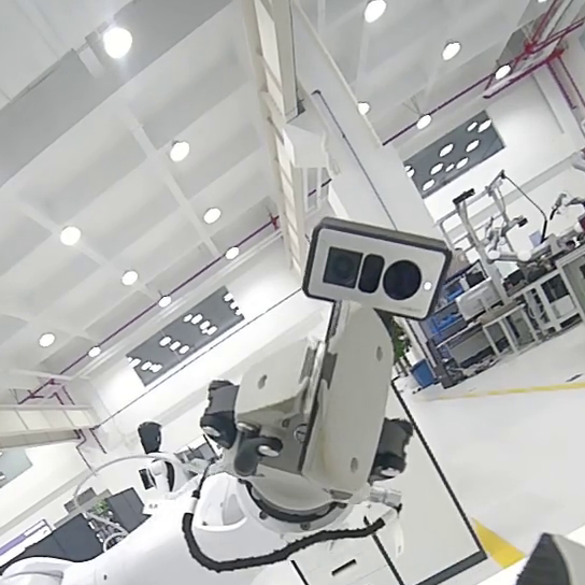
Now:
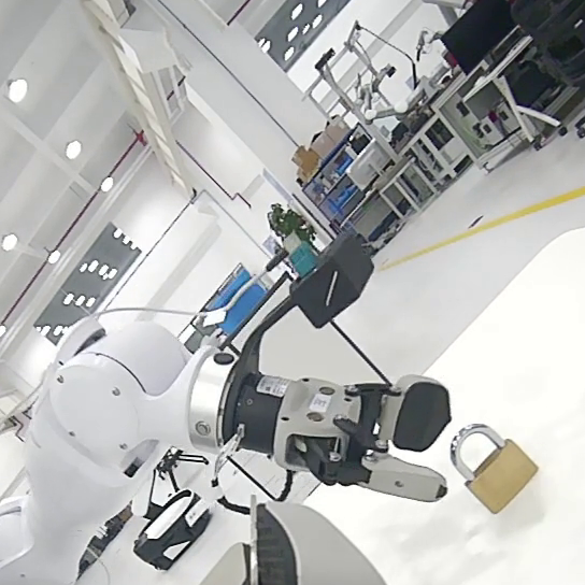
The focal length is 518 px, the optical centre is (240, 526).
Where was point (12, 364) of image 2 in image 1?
[95, 383]
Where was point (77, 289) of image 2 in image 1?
[176, 335]
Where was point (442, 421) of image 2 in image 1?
moved
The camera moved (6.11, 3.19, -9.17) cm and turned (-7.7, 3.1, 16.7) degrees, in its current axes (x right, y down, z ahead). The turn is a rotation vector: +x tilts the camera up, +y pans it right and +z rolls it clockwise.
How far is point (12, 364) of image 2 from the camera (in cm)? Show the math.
In image 1: (95, 383)
Lens distortion: too large to triangulate
Estimated depth ≈ 601.5 cm
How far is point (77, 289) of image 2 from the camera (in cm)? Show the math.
In image 1: (176, 335)
Lens distortion: small
Without the rotation = (176, 335) rotated by (7.7, -3.1, -16.7) degrees = (76, 283)
Disparity in y = 283 - 289 = -6 px, too small to triangulate
Estimated depth ≈ 589.5 cm
